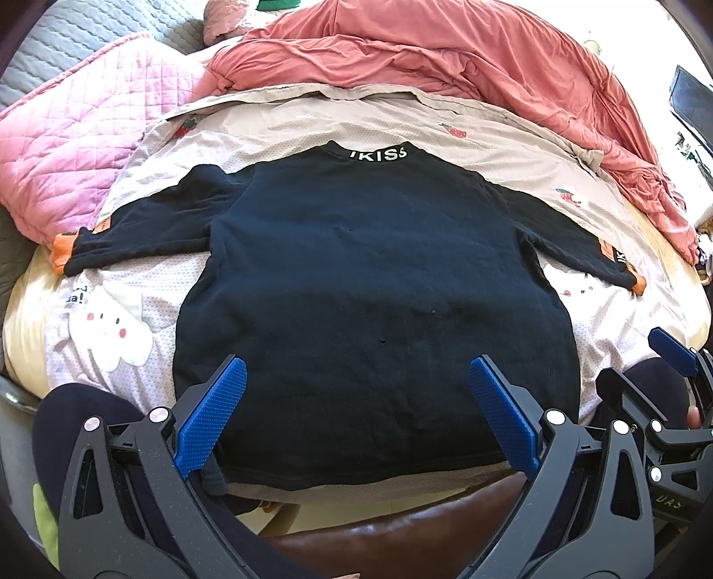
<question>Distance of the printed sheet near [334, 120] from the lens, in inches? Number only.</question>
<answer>17.4</answer>
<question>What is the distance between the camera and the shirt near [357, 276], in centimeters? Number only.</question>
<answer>26.8</answer>
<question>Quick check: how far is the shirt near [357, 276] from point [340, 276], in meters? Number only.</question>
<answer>0.016</answer>
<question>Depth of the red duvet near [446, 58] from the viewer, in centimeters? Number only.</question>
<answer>51.8</answer>
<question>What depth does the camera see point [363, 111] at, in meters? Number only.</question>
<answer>0.507</answer>
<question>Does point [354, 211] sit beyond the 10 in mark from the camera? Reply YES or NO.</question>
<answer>YES</answer>
